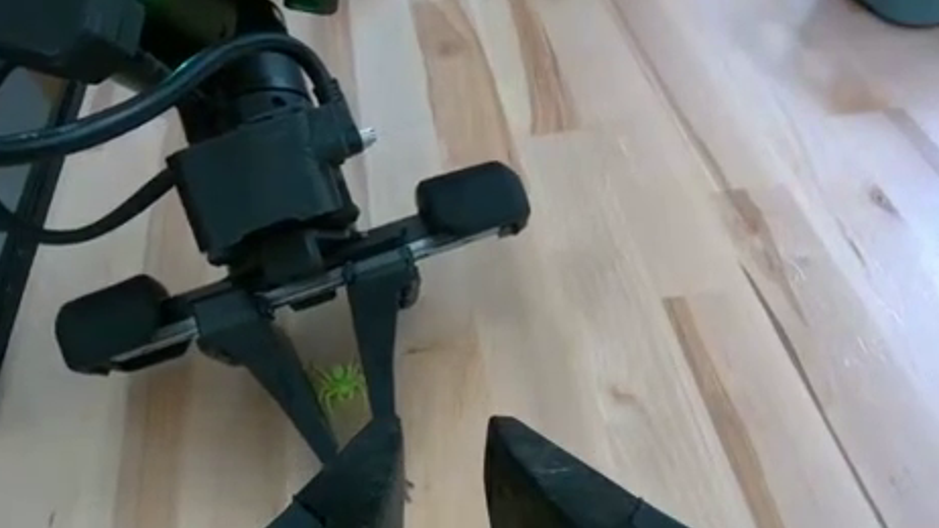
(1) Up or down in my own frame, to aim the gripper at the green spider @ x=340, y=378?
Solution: down
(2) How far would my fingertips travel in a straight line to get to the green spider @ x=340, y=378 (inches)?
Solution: around 7.5 inches
